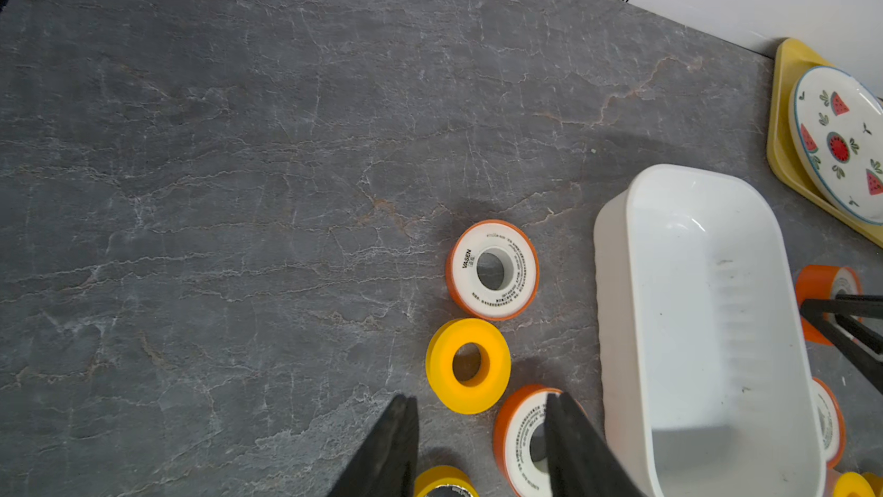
If a robot used the yellow spool at (471, 396)'s position as its estimate of where the orange spool at (824, 281) is, which way would that estimate be off in the image, right or left?
A: left
B: right
A
With left and right reversed by mistake, which of the orange spool at (824, 281) or the yellow spool at (471, 396) would be picked as 'the one on the left'?
A: the orange spool
B: the yellow spool
A
